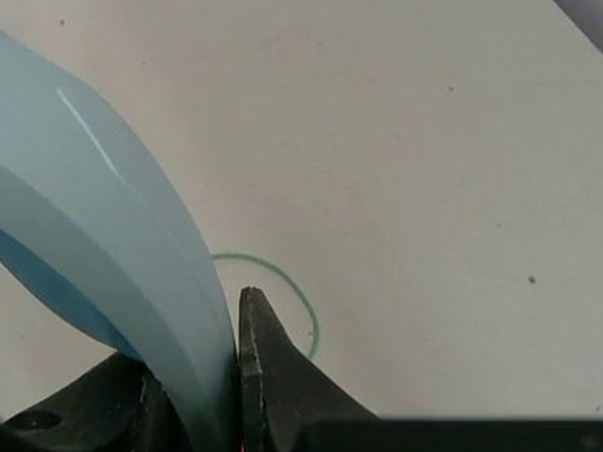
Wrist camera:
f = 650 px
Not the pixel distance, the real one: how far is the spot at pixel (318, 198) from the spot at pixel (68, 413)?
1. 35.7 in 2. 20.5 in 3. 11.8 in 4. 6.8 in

2

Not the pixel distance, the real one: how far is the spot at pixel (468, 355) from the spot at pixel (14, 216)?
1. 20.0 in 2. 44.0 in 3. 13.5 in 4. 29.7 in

1

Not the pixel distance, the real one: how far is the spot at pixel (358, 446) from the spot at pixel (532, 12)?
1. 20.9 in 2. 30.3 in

2

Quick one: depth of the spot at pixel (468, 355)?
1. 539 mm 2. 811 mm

1

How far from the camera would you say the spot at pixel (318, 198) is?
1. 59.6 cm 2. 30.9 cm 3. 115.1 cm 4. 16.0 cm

1

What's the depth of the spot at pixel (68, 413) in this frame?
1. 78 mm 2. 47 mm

1

